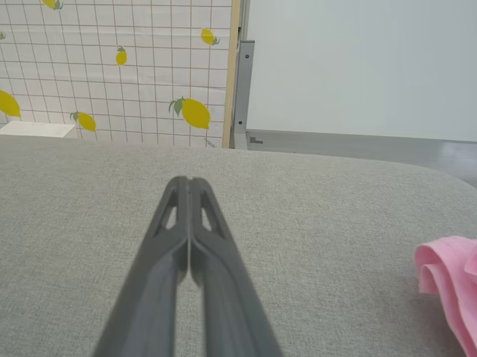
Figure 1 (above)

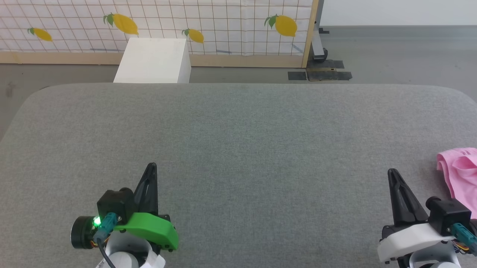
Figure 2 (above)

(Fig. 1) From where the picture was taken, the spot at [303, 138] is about 116 centimeters away.
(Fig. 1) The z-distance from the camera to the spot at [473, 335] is 21 centimeters.
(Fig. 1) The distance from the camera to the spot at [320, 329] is 25 centimeters.
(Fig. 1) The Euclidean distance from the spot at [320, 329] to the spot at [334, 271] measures 6 centimeters.
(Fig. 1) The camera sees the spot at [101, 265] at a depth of 26 centimeters.
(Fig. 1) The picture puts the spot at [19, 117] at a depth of 94 centimeters.
